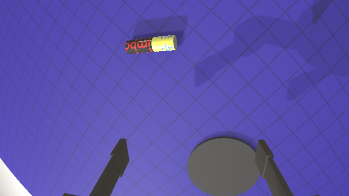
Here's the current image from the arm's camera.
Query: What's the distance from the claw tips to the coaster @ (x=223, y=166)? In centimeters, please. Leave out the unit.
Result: 9.4
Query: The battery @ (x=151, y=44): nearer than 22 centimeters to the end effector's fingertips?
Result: yes
